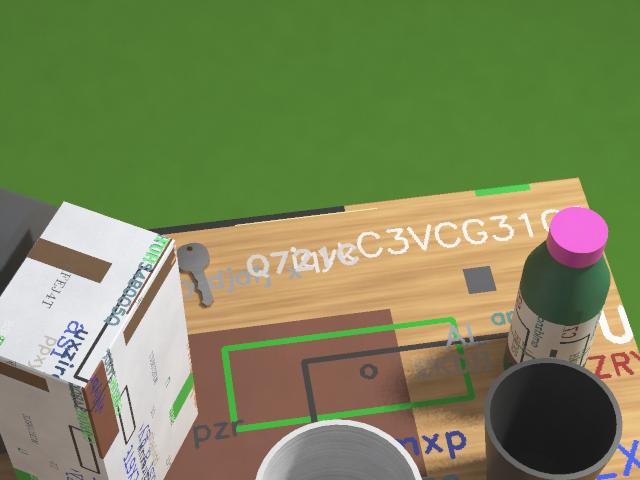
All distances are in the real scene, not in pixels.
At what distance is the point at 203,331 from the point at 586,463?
0.241m

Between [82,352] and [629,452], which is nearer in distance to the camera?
[82,352]

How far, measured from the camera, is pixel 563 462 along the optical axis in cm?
76.6

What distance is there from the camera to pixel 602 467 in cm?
68.5

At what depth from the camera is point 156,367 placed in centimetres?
69.0

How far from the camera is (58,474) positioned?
27.46 inches

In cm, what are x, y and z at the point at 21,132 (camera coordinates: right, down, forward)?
(-43.4, -15.6, 198.2)

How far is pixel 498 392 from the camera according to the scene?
0.713 m

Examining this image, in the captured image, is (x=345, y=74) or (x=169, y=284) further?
(x=345, y=74)

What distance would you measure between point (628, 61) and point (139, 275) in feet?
5.134

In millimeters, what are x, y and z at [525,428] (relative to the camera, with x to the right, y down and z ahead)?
(114, 105, 758)

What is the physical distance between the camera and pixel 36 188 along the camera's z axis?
75.64 inches

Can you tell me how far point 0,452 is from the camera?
0.771m

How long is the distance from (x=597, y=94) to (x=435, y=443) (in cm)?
134.1

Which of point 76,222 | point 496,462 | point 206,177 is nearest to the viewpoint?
point 76,222

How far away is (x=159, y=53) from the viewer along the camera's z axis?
6.817ft

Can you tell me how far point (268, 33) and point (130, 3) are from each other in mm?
227
